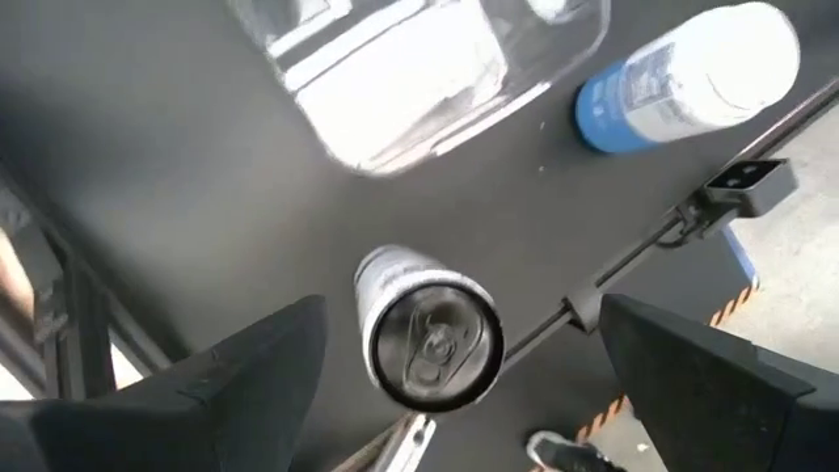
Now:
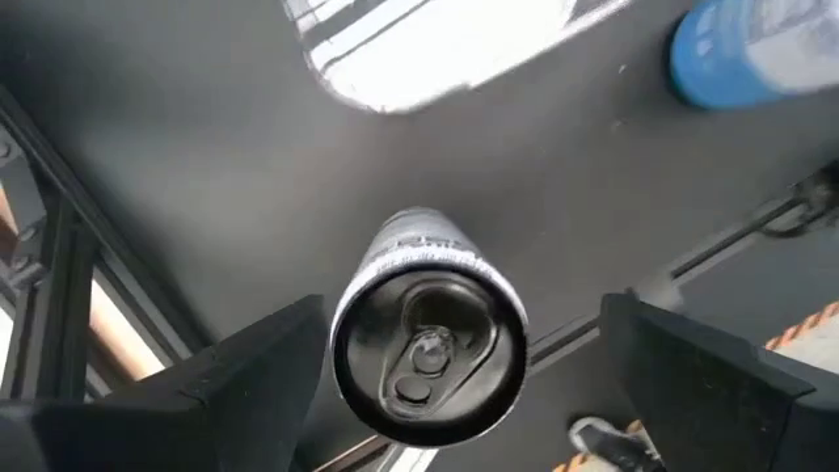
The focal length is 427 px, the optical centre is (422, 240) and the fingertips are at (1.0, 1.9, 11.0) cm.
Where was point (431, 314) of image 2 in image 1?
[436, 318]
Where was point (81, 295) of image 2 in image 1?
[103, 343]
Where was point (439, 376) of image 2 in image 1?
[445, 362]
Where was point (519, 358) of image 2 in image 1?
[497, 349]
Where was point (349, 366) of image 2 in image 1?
[382, 360]
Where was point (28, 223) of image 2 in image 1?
[48, 282]
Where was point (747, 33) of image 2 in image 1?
[624, 104]
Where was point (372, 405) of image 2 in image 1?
[400, 388]
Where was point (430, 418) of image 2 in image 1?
[438, 394]
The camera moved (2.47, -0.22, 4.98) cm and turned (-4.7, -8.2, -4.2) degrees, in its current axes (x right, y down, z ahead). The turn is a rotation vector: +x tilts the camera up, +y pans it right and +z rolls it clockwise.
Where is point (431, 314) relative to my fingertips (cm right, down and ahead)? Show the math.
Match in image 1: (436, 318)
Lens distortion: small
Without the rotation = (436, 318) rotated by (4.7, 8.2, 4.2) degrees = (493, 286)
Parallax in x = 493 − 431 = 62 px
Pixels from centre = 493 − 422 = 71 px
Depth = (focal length × move right − pixels from centre × move ahead) ÷ parallax = (427 × 2.47 − 71 × 4.98) ÷ 62 = (1054.69 − 353.58) ÷ 62 = 701.11 ÷ 62 = 11.3 cm
Right of the camera = (x − centre x) × depth ÷ focal length = (431 − 422) × 11.3 ÷ 427 = 0.2 cm
Down from the camera = (y − centre y) × depth ÷ focal length = (314 − 240) × 11.3 ÷ 427 = 2.0 cm
From the fingertips = (right, down, depth) − fingertips = (0.2, 2.0, 11.3) − (1.0, 1.9, 11.0) = (-0.8, 0.1, 0.3) cm
Would the fingertips close on that exact spot? yes
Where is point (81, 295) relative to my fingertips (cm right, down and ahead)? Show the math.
Match in image 1: (103, 343)
Lens distortion: small
Without the rotation = (103, 343) rotated by (4.7, 8.2, 4.2) degrees = (188, 280)
Parallax in x = 188 − 81 = 107 px
Pixels from centre = 188 − 422 = -234 px
Depth = (focal length × move right − pixels from centre × move ahead) ÷ parallax = (427 × 2.47 − (-234) × 4.98) ÷ 107 = (1054.69 − (-1165.32)) ÷ 107 = 2220.01 ÷ 107 = 20.7 cm
Right of the camera ≈ -16.8 cm
Down from the camera ≈ 2.7 cm
From the fingertips = (right, down, depth) − fingertips = (-16.8, 2.7, 20.7) − (1.0, 1.9, 11.0) = (-17.8, 0.8, 9.7) cm
Would the fingertips close on that exact spot? no
